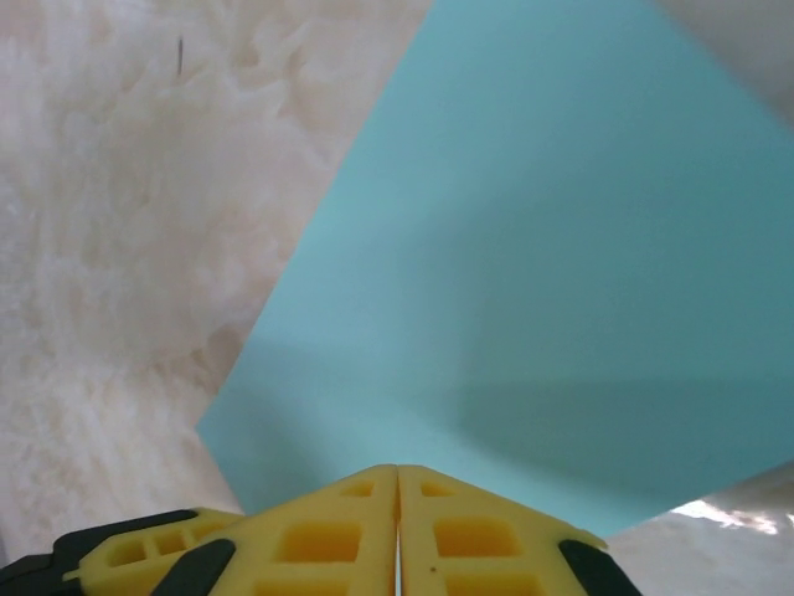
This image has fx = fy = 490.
The planar move that aligns the end effector with the turquoise paper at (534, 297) is thirty millimetres to the right and twenty-seven millimetres up.
The approach-axis offset between the TCP and the turquoise paper is twenty-nine millimetres.
